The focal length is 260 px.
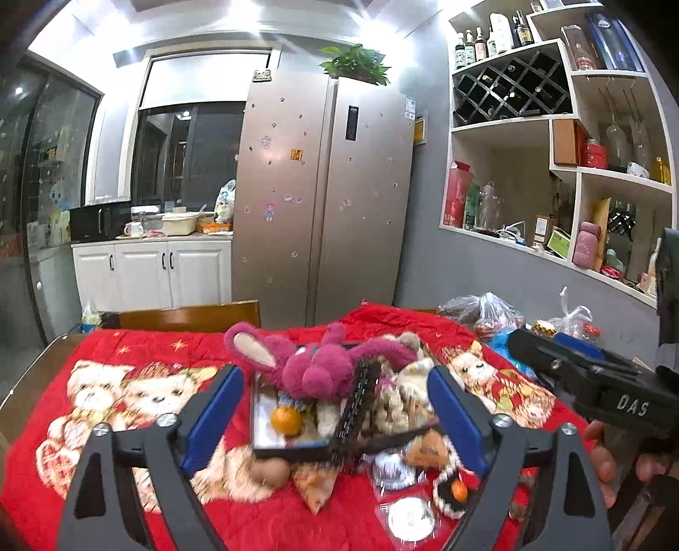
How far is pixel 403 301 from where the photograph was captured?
1.510m

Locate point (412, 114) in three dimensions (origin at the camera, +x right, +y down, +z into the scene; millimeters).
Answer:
(436, -992, 1159)

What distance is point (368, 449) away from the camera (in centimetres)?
26.6

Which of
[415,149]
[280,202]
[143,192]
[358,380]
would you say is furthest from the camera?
[143,192]

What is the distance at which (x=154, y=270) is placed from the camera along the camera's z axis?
1427 millimetres

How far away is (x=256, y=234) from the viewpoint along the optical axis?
1.192 m

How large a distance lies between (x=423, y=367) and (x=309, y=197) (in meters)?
1.043

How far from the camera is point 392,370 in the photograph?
15.08 inches

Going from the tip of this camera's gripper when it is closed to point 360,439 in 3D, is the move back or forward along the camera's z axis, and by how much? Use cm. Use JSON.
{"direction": "forward", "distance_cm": 10.7}

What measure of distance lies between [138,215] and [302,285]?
55.80 inches

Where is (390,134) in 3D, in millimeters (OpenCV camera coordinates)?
(296, -837, 1173)

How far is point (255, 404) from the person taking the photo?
0.316 meters

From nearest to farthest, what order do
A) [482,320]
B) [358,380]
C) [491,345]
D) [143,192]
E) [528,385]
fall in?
1. [358,380]
2. [528,385]
3. [491,345]
4. [482,320]
5. [143,192]

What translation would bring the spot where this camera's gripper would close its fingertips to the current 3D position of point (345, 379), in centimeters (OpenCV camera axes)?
(1.4, 7.0, 17.0)

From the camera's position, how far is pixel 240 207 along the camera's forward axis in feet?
3.690

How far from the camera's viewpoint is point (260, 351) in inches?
13.24

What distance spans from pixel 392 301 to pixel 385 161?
83.0 cm

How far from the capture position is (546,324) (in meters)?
0.456

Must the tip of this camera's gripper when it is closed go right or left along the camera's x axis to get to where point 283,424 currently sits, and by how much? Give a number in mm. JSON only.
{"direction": "left", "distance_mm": 60}

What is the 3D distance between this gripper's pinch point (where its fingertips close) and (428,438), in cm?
20.3

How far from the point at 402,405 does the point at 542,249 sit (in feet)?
2.502

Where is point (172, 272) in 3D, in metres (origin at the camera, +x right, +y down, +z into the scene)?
(-1.062, -0.128, 1.476)

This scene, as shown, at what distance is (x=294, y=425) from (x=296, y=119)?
4.097 feet

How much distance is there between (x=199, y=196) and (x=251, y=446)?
2026mm

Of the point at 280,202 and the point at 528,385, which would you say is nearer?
the point at 528,385

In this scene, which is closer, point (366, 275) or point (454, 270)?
point (454, 270)

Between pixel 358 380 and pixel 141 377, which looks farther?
pixel 141 377
